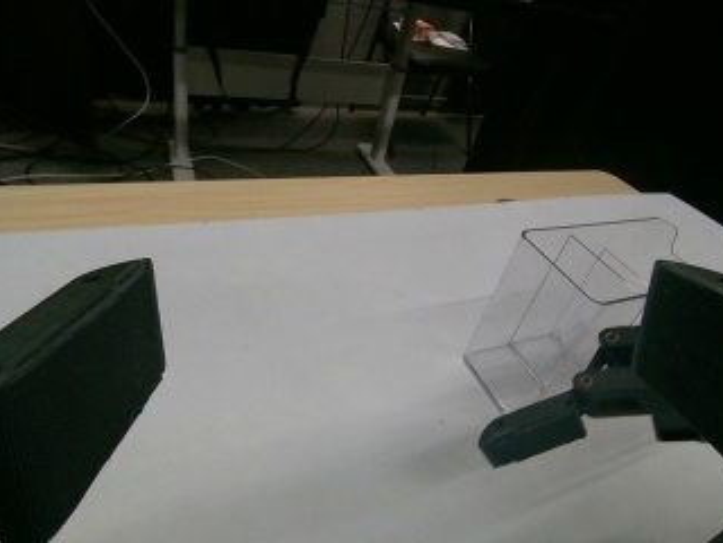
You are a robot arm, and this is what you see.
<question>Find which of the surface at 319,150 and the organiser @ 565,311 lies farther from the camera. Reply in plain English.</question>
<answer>The surface at 319,150 lies farther out.</answer>
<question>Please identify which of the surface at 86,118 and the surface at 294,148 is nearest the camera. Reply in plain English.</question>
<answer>The nearer one is the surface at 86,118.</answer>
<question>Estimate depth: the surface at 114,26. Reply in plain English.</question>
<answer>Maybe 1.71 m.</answer>
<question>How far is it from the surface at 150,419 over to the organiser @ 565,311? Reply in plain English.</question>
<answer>Roughly 0.22 m.</answer>
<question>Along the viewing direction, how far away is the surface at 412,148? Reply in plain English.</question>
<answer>The depth is 2.15 m.</answer>
